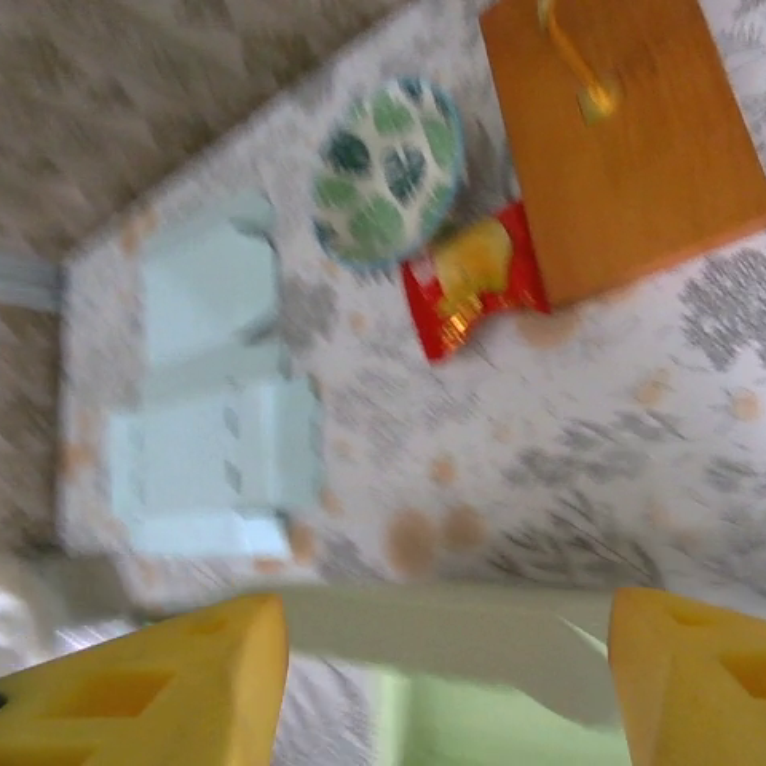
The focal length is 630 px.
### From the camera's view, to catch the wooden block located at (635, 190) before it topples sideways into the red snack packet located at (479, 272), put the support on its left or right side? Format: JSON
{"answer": "left"}

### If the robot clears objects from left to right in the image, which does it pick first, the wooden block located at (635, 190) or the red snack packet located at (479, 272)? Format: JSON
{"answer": "the red snack packet"}

